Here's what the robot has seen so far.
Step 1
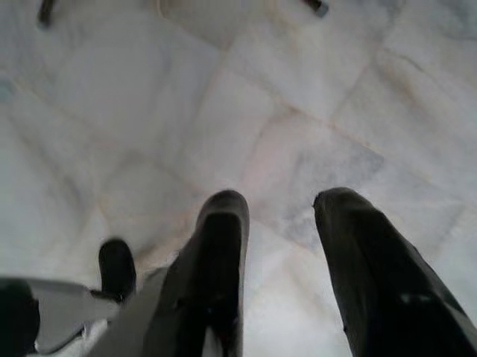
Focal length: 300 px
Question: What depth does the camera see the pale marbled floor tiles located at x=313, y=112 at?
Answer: 25.8 inches.

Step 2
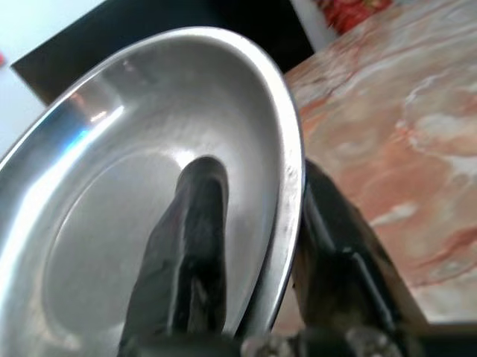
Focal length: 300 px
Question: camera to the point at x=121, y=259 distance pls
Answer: 5.4 inches.

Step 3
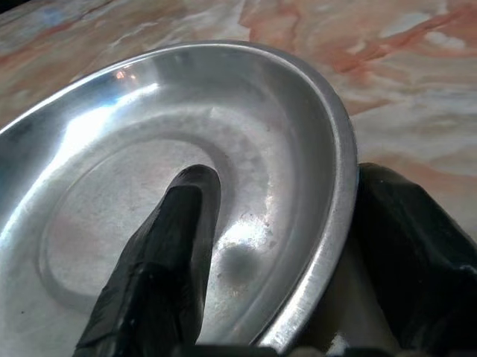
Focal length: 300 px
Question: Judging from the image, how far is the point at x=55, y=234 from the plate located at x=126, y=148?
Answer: 2.4 inches.

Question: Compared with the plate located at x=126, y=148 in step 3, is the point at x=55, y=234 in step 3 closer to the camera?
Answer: Yes.

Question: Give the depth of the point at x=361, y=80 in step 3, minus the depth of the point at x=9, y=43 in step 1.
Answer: -21.2 inches.

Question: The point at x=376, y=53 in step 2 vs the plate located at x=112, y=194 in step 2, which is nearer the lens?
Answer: The plate located at x=112, y=194 in step 2.

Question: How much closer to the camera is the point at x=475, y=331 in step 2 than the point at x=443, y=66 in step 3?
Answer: 3.8 inches.

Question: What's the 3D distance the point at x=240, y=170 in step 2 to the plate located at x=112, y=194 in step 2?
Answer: 3.3 inches.

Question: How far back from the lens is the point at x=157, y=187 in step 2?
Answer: 5.9 inches.

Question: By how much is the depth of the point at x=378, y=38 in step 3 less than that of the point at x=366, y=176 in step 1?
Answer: 17.8 inches.

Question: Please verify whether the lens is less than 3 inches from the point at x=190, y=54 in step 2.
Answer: No.

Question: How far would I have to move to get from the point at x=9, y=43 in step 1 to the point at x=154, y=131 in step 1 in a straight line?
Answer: 16.4 inches.

